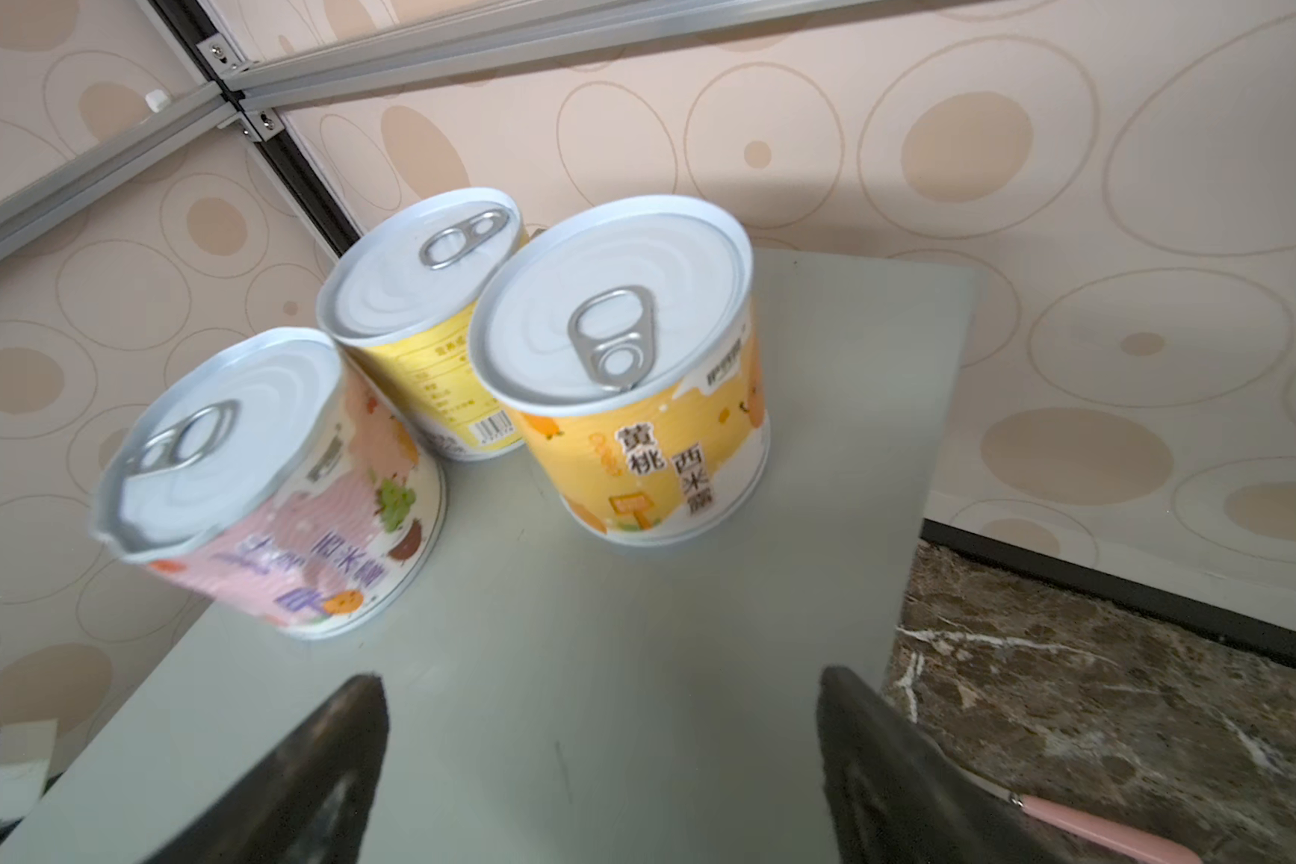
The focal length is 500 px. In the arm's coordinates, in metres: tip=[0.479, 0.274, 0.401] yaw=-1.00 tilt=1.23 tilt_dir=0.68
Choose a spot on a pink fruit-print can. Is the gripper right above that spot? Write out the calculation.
Pink fruit-print can: at (269, 492)
Where the gripper would land: (639, 745)
Error right in the image ~ -0.078 m
Error up in the image ~ 0.044 m
Image right, in the arm's axes = (cos(yaw), sin(yaw)) = (cos(-1.00), sin(-1.00)) = (0.540, -0.841)
Image up, in the arm's axes = (-sin(yaw), cos(yaw)) = (0.841, 0.540)
Move = error right * image right + error up * image up = -0.078 * (0.540, -0.841) + 0.044 * (0.841, 0.540) = (-0.005, 0.089) m
Goal = tip + move = (0.479, 0.274) + (-0.005, 0.089) = (0.474, 0.363) m
Distance to move = sqrt((-0.005)**2 + 0.089**2) = 0.089 m
Lined up (within 0.02 m)? 0.089 >= 0.02, so no
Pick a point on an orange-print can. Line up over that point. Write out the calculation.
Orange-print can: at (612, 324)
Where the gripper would land: (639, 745)
Error right in the image ~ 0.012 m, ignoring height (the point only appears left of the landing spot because of the viewpoint)
Error up in the image ~ 0.072 m
Image right, in the arm's axes = (cos(yaw), sin(yaw)) = (cos(-1.00), sin(-1.00)) = (0.540, -0.841)
Image up, in the arm's axes = (-sin(yaw), cos(yaw)) = (0.841, 0.540)
Move = error right * image right + error up * image up = 0.012 * (0.540, -0.841) + 0.072 * (0.841, 0.540) = (0.067, 0.029) m
Goal = tip + move = (0.479, 0.274) + (0.067, 0.029) = (0.546, 0.303) m
Distance to move = sqrt(0.067**2 + 0.029**2) = 0.073 m
Lined up before moving (within 0.02 m)? 0.073 >= 0.02, so no
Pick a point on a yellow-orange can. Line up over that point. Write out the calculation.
Yellow-orange can: at (399, 296)
Where the gripper would land: (639, 745)
Error right in the image ~ -0.059 m
Error up in the image ~ 0.112 m
Image right, in the arm's axes = (cos(yaw), sin(yaw)) = (cos(-1.00), sin(-1.00)) = (0.540, -0.841)
Image up, in the arm's axes = (-sin(yaw), cos(yaw)) = (0.841, 0.540)
Move = error right * image right + error up * image up = -0.059 * (0.540, -0.841) + 0.112 * (0.841, 0.540) = (0.062, 0.110) m
Goal = tip + move = (0.479, 0.274) + (0.062, 0.110) = (0.541, 0.384) m
Distance to move = sqrt(0.062**2 + 0.110**2) = 0.126 m
Lined up before moving (within 0.02 m)? 0.126 >= 0.02, so no
